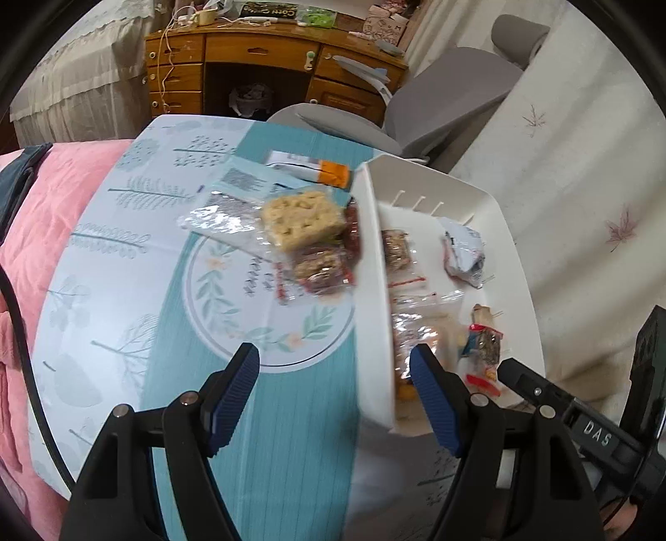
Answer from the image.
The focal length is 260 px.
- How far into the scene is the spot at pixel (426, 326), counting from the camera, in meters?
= 0.230
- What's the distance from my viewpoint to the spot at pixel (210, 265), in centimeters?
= 27.1
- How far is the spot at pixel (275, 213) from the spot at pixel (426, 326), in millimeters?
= 191
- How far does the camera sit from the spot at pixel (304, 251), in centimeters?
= 27.5
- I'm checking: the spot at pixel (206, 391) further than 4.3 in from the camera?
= no
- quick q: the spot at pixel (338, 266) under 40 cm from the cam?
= yes
